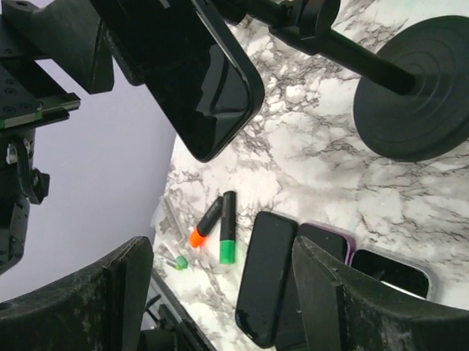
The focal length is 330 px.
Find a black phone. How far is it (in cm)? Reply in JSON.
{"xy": [398, 274], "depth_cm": 24.7}
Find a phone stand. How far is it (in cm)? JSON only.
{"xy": [426, 95], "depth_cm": 24.0}
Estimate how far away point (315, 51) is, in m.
0.198
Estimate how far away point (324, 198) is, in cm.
33.5
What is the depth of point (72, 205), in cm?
71.2
